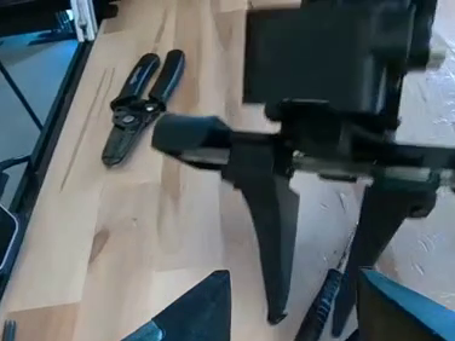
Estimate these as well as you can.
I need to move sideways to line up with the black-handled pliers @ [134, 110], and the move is 12.0 cm left.
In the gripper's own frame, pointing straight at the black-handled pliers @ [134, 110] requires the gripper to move up.
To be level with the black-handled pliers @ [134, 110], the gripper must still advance 25.8 cm.
